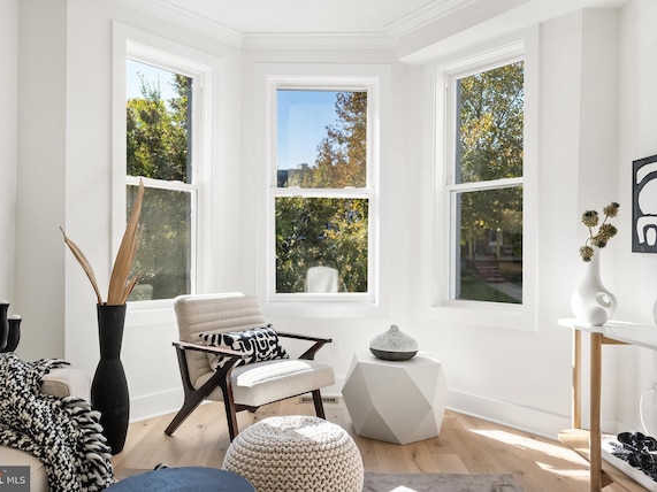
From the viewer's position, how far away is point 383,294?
14.0 ft

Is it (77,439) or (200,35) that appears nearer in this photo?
(77,439)

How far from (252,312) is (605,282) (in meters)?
2.17

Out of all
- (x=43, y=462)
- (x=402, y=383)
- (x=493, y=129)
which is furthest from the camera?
(x=493, y=129)

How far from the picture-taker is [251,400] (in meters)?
2.94

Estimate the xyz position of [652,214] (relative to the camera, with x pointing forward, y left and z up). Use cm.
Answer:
(290, -166, 16)

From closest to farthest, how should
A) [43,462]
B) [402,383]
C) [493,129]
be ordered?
[43,462] < [402,383] < [493,129]

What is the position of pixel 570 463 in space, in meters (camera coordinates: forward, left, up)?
(2.98, -1.27, -1.15)

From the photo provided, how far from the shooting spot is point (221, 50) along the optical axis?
4.17m

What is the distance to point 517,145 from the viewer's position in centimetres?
375

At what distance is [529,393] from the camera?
355cm

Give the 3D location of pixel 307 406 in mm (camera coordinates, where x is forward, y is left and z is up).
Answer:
(4014, 149, -1151)

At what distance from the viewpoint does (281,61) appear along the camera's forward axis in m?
4.29

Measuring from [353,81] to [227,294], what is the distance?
6.34 ft

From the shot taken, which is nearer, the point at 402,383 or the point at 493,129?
the point at 402,383

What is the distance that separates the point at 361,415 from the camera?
3299mm

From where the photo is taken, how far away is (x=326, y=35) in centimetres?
422

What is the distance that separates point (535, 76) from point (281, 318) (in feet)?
8.01

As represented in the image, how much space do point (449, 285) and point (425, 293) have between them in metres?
0.19

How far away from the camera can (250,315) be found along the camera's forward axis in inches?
145

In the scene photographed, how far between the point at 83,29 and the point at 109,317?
1.74m

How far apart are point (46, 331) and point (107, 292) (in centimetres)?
40
